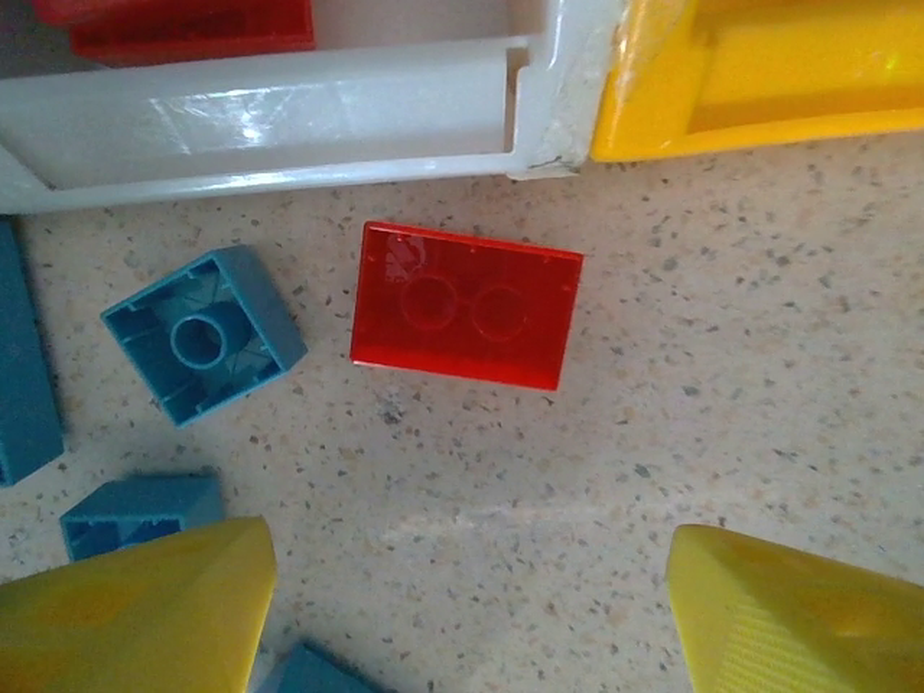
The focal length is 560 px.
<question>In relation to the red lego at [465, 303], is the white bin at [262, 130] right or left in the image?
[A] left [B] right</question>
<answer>[A]</answer>
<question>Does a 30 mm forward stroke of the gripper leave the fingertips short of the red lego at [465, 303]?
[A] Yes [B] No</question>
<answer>[A]</answer>
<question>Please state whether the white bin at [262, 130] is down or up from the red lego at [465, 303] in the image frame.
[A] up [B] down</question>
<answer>[A]</answer>
